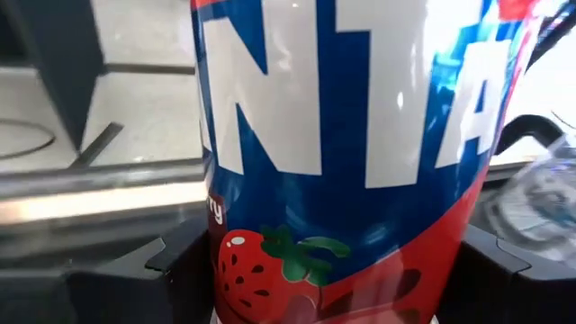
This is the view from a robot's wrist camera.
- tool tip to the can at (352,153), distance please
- 0.062 m.
